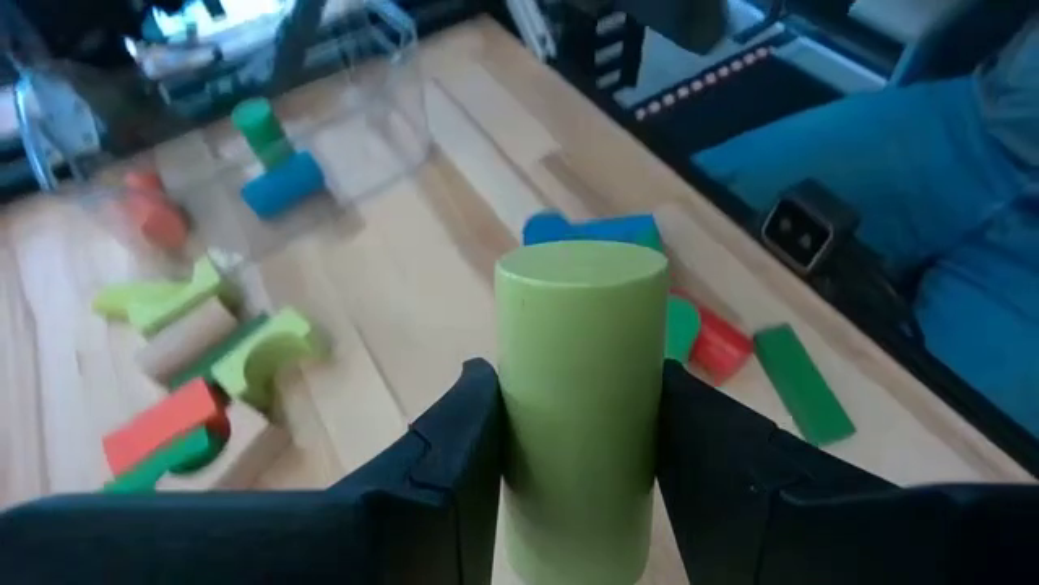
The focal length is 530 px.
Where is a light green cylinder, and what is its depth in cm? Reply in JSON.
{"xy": [578, 290], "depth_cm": 7.9}
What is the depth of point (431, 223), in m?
0.41
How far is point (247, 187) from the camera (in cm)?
39.2
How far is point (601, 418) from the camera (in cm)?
8.5
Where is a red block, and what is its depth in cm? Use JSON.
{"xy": [189, 408], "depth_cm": 30.4}
